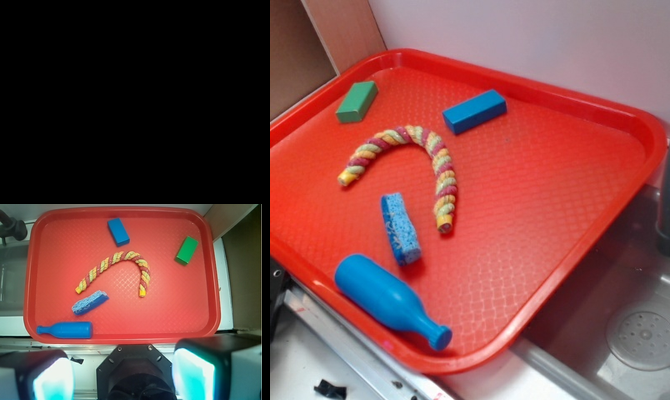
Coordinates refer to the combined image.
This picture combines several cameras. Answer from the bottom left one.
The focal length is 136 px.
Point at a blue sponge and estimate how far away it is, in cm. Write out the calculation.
Location: (90, 302)
Opposite edges: (73, 312), (105, 293)
Apparent span = √((105 - 73)² + (312 - 293)²) = 37 px
Physical span ≈ 7.1 cm
Distance = focal length · physical span / apparent span = 136 · 7.1 / 37 = 26.1 cm
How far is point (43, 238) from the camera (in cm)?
29.6
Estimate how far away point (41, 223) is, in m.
0.293
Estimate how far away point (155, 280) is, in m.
0.292
